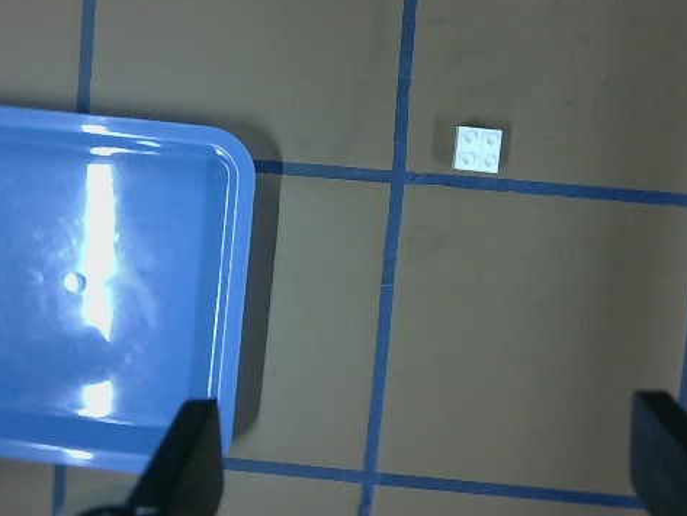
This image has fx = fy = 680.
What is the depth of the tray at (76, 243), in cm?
51.3
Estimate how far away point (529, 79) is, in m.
0.510
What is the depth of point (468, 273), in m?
0.521
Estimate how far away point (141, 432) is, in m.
0.526
